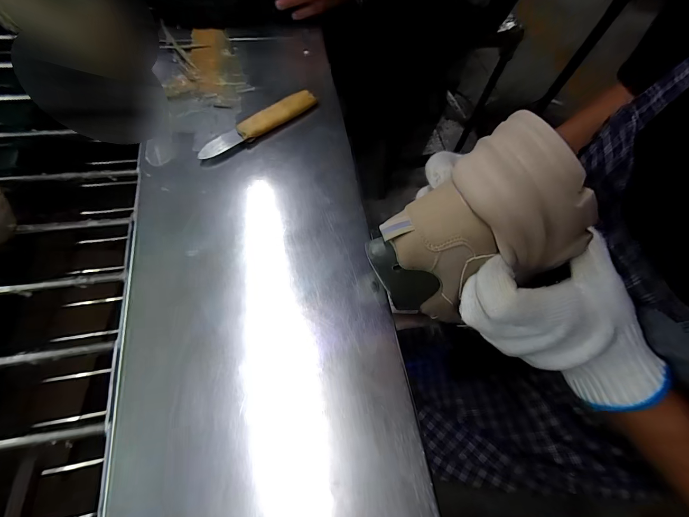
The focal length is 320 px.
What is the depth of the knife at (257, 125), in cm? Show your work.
Edges: (197, 157), (314, 95)
True span across the view: about 15.7 cm
Apparent span = sqrt((314 - 197)^2 + (157 - 95)^2) = 132 px
Distance from the camera = focal length * true span / apparent span = 320 * 15.7 / 132 = 38.1 cm
